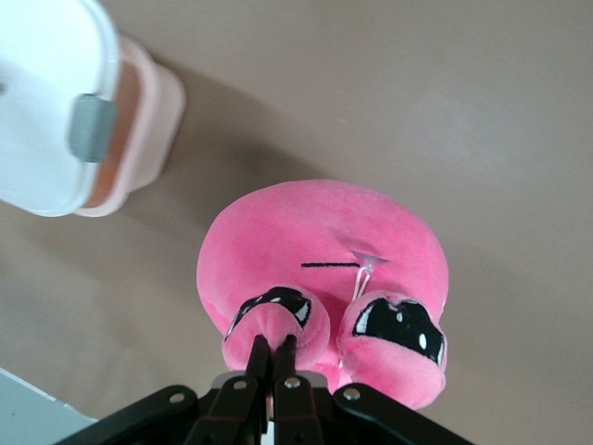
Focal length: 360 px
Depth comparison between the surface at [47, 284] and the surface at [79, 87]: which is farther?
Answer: the surface at [47, 284]
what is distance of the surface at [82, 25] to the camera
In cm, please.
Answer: roughly 32.5 cm
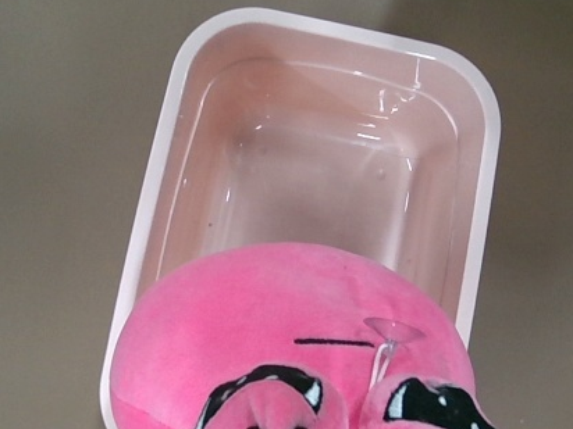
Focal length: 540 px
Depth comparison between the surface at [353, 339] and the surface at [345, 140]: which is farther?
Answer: the surface at [345, 140]
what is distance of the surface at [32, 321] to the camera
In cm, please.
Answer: roughly 49.2 cm
